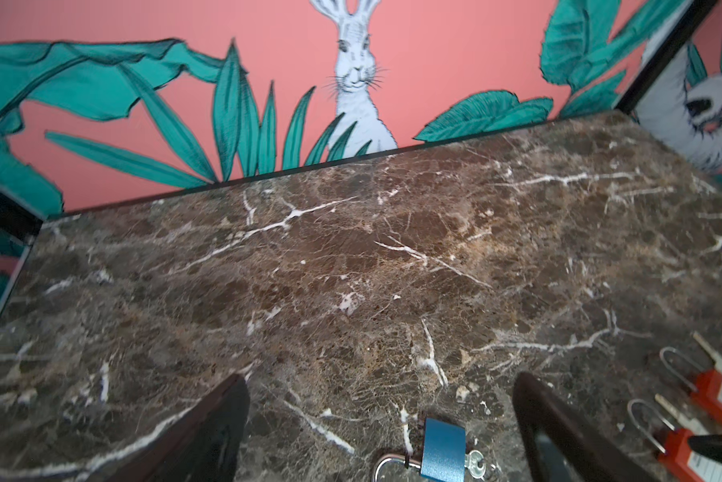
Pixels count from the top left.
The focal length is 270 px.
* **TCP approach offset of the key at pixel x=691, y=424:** 103 millimetres.
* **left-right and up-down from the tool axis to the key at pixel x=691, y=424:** Right 330 millimetres / down 205 millimetres.
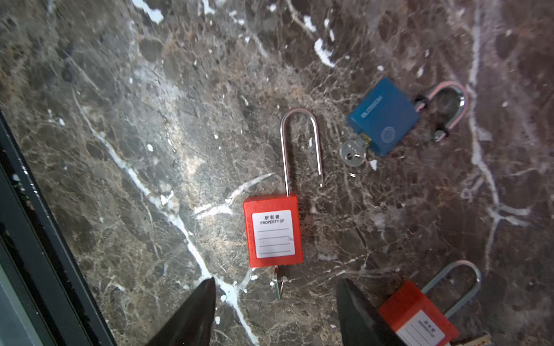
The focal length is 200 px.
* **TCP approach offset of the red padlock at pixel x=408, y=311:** 23 millimetres.
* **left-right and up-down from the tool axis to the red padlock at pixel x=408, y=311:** Right 98 millimetres / down 57 millimetres.
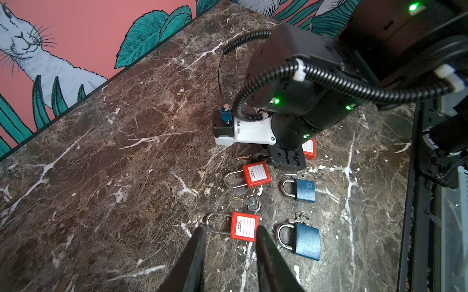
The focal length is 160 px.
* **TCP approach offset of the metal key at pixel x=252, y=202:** 164 millimetres.
